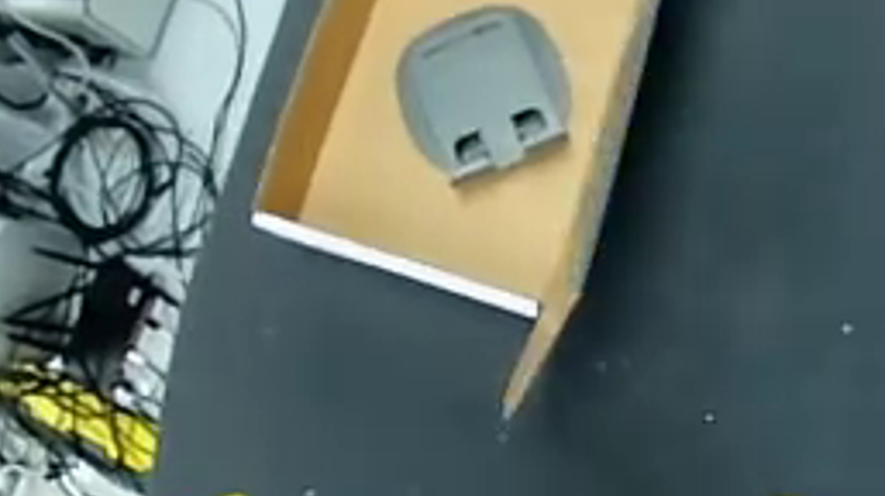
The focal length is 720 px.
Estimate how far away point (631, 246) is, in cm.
34.4
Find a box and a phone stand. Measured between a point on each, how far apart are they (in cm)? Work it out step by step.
Box: at (321, 63), depth: about 34.9 cm
Phone stand: at (480, 94), depth: about 34.3 cm
Offset in the image plane: about 8.3 cm
Depth offset = 34.9 - 34.3 = 0.6 cm
Straight-line distance = sqrt(offset in the image plane^2 + depth offset^2) = sqrt(8.3^2 + 0.6^2) = 8.3 cm
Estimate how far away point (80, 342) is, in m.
1.073
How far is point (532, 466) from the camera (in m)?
0.335
